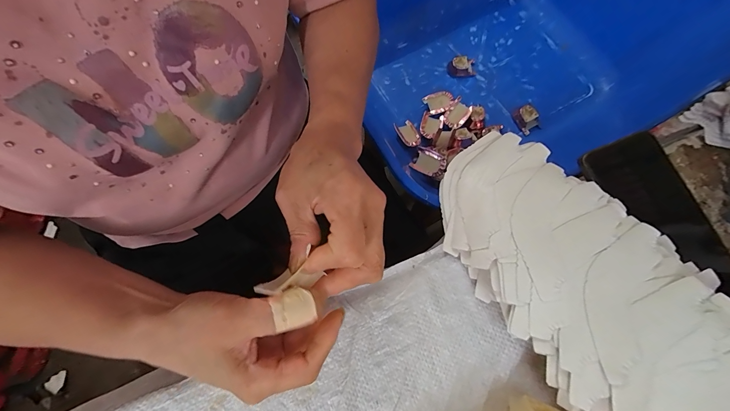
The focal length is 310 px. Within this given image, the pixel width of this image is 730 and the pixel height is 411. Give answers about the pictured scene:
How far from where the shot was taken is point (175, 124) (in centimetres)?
21.6

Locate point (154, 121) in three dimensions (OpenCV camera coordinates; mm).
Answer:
(-144, -57, 210)

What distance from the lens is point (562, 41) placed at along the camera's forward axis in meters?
0.627

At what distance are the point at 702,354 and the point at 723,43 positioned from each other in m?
0.600

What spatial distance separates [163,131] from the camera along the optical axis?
0.702ft

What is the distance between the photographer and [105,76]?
0.600ft

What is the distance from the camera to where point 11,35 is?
0.495 feet

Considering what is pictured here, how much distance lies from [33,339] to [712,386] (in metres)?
0.463

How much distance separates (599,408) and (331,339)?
0.191 metres

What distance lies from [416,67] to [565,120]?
0.995 feet

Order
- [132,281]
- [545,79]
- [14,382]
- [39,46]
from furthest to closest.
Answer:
[14,382], [545,79], [132,281], [39,46]

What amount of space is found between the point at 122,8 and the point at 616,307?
1.198 feet

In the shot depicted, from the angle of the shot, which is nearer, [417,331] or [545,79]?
[417,331]

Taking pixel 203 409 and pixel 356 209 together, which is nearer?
pixel 356 209

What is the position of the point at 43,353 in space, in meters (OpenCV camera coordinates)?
(-0.925, 0.426, 0.885)

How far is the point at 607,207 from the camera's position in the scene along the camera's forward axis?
24.8 cm

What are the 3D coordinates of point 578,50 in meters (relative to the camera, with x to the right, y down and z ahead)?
(0.430, -0.313, 0.620)

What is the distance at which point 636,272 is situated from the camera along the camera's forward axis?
22.9cm

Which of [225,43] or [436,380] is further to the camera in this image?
[436,380]

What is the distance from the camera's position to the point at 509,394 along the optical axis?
241 millimetres

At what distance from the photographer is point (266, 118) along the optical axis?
282 millimetres

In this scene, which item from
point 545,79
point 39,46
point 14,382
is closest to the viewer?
point 39,46

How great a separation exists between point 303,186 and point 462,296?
0.534 ft
